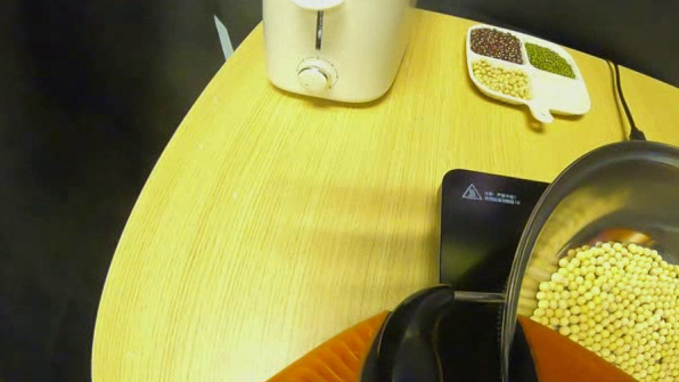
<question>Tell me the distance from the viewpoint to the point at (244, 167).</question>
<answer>The point at (244, 167) sits about 277 mm away.</answer>
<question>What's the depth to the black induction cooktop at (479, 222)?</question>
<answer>Around 206 mm.</answer>
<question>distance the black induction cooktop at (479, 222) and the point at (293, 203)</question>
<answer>Somewhere around 130 mm.</answer>
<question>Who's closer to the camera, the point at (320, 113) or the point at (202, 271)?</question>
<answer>Should be the point at (202, 271).</answer>
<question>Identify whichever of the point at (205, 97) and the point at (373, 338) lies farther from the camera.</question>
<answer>The point at (205, 97), by depth.</answer>
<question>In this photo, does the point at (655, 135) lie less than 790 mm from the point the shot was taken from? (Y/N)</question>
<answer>Y</answer>
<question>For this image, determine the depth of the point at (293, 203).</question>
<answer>262 mm or so.</answer>
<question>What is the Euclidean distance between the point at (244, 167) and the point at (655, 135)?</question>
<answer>476 mm</answer>
